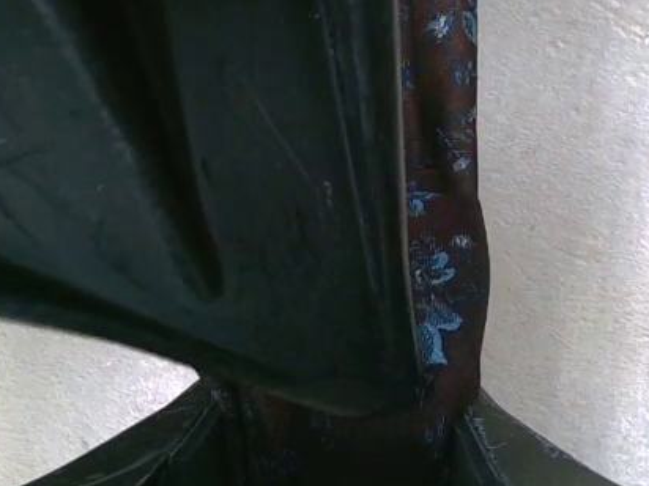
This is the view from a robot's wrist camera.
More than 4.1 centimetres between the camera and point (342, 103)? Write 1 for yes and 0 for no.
1
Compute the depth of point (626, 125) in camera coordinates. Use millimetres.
roughly 145 millimetres
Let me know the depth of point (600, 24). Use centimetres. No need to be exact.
roughly 14 centimetres
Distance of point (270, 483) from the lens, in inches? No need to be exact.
roughly 5 inches
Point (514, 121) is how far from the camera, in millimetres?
roughly 149 millimetres
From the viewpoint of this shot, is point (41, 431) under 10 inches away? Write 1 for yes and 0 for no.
1
